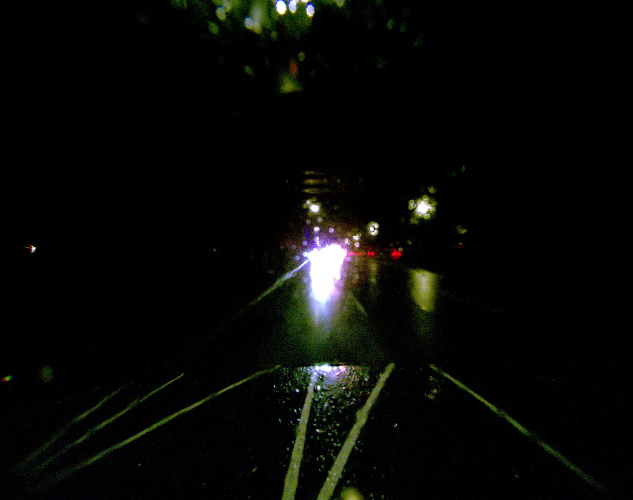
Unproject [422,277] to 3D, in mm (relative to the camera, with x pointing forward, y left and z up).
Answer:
(12142, -5733, -1379)

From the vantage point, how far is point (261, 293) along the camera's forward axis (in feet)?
26.0

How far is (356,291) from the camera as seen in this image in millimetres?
8918

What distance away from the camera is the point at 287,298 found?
7729 mm

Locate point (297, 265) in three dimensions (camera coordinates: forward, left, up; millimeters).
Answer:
(21703, 1944, -1306)

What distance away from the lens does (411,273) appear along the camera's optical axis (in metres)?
14.2

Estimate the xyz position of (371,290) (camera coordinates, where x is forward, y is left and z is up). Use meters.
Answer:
(9.09, -2.19, -1.55)

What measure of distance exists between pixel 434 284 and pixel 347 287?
3.91m

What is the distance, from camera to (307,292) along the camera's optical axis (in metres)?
8.75

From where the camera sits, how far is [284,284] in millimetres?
11339

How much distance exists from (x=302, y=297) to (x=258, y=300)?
157 cm

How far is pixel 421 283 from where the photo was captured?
33.9 feet

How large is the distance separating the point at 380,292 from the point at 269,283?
4.85m

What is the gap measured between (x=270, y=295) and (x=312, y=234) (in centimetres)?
5116

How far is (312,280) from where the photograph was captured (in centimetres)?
1206

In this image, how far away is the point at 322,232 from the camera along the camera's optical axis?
57652 mm
